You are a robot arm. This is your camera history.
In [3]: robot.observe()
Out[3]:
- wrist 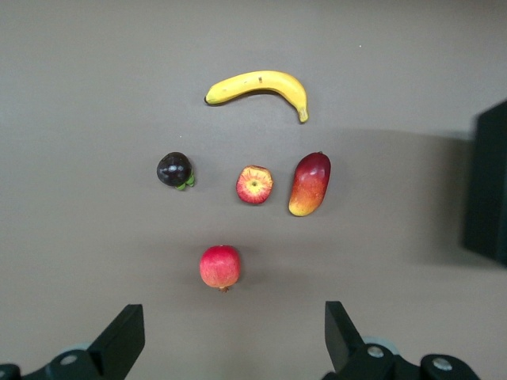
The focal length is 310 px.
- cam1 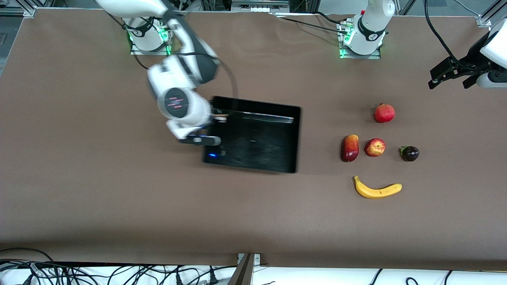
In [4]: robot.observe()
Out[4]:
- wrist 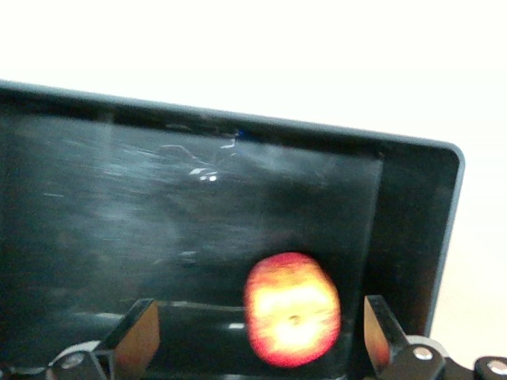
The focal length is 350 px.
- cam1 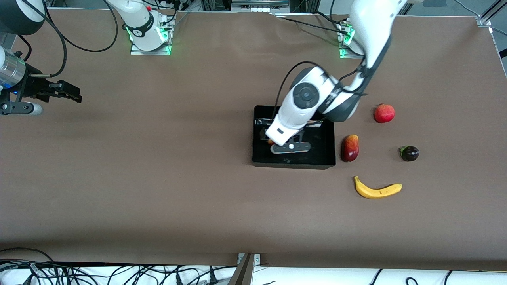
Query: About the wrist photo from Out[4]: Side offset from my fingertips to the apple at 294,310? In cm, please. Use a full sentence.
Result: The lateral offset of the apple at 294,310 from the gripper fingertips is 1.6 cm to the right.
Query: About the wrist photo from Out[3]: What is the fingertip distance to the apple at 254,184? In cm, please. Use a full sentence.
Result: The separation between the fingertips and the apple at 254,184 measures 37.9 cm.
